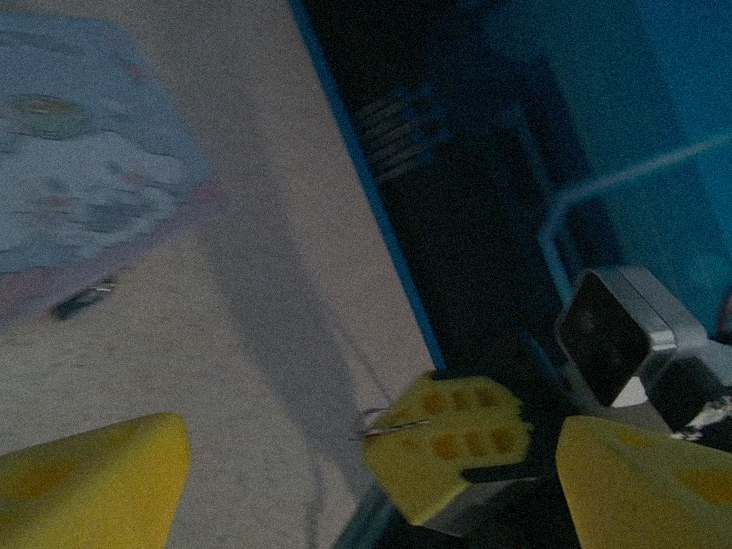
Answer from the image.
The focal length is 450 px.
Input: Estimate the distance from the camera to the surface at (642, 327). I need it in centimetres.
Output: Approximately 15.0 cm.
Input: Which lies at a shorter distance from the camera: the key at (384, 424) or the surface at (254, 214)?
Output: The key at (384, 424).
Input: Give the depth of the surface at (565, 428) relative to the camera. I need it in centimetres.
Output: Approximately 9.1 cm.
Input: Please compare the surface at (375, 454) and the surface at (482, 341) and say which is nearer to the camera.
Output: The surface at (375, 454).
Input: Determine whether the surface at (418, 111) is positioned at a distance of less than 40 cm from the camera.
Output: Nope.
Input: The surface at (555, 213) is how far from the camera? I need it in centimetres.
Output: Approximately 63.7 cm.
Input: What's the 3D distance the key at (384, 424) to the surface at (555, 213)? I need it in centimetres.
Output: Approximately 55.5 cm.
